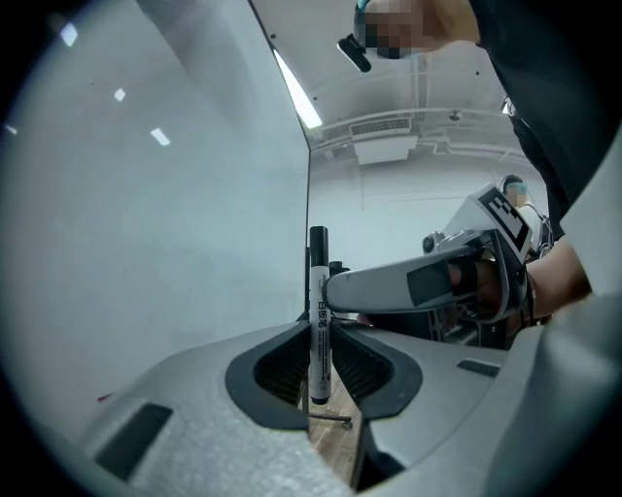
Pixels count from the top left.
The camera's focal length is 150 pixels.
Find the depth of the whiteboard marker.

Roughly 112 millimeters.

